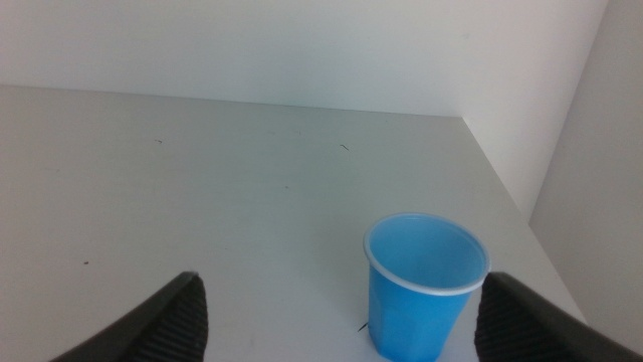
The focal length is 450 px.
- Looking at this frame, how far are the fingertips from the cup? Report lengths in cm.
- Around 19.3 cm.
